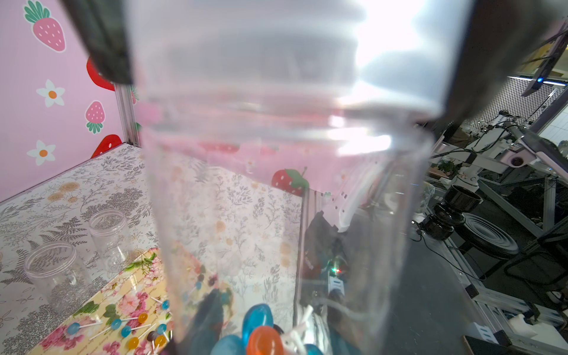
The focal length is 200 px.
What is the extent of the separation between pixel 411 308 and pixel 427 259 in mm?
215

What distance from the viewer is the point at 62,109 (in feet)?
1.77

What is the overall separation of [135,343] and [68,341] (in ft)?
0.32

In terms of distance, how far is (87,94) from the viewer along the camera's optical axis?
58.6 cm

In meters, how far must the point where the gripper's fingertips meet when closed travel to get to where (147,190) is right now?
0.63

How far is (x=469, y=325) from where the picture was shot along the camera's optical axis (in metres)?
0.49

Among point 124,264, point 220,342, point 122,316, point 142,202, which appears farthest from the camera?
point 142,202

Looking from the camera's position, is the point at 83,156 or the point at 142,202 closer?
the point at 142,202

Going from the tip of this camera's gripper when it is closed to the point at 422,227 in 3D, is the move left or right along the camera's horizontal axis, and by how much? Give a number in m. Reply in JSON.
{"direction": "right", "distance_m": 0.546}

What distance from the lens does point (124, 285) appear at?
15.11 inches

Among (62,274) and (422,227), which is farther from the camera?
(422,227)

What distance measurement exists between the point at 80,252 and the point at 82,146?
1.187 feet

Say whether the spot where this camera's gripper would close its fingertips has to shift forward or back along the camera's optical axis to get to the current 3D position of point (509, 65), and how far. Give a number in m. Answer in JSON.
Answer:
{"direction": "back", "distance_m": 0.037}

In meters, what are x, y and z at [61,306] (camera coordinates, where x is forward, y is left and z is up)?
(0.340, 0.371, -0.197)

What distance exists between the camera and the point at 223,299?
264mm

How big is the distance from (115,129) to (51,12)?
0.31m

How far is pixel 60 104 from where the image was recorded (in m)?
0.53

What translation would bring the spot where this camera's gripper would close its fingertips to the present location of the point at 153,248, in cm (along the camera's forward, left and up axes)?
(36.4, 28.4, -8.8)

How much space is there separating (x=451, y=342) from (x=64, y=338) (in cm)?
75.0

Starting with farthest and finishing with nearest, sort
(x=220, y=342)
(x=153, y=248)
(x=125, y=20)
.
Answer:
(x=153, y=248)
(x=220, y=342)
(x=125, y=20)

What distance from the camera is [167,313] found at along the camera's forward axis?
1.192 ft

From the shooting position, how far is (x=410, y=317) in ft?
1.54

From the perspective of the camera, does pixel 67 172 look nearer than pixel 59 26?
No

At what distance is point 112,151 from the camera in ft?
2.24

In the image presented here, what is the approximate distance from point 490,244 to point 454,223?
2.331 ft

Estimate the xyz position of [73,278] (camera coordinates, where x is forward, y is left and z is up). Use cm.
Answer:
(37.6, 38.8, -16.8)

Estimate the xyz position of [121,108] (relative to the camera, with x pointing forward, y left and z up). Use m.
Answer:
(0.701, 0.550, 0.252)
